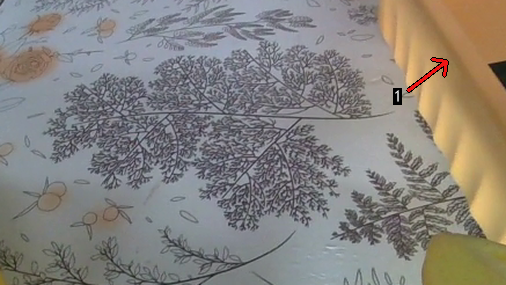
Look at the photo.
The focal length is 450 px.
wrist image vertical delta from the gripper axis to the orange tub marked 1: up 2 centimetres
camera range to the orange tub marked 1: 13 centimetres
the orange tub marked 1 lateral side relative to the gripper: right
